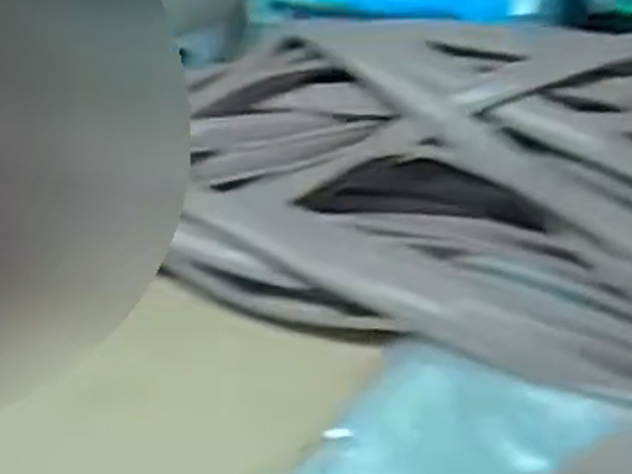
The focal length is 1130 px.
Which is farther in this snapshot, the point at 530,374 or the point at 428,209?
the point at 428,209

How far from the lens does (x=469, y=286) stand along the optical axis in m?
0.581

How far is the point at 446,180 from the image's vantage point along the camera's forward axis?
0.612 meters

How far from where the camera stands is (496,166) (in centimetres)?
59.5

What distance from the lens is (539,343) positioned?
54.4 cm

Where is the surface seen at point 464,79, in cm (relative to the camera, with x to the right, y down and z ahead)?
(8.1, -8.6, 61.3)

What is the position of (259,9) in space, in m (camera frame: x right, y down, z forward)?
(-0.040, -0.162, 0.805)

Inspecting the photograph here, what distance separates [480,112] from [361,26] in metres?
0.107

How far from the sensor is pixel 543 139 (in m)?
0.590

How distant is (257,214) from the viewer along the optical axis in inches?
25.44

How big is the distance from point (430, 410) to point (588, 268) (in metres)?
0.107

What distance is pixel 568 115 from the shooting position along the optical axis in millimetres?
590

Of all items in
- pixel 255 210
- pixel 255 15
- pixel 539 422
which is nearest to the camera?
pixel 539 422

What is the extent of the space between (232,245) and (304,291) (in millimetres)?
54

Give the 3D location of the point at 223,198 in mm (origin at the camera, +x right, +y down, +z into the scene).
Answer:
(-53, -22, 655)

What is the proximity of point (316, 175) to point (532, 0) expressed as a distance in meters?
0.173

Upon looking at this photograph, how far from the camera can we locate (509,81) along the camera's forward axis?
60.5 centimetres

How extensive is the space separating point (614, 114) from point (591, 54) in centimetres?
4.1

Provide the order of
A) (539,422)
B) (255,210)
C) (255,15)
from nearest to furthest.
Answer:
(539,422), (255,210), (255,15)

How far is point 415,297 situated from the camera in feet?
1.937

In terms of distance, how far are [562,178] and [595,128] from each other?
0.033m

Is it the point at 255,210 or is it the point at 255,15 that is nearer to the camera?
the point at 255,210
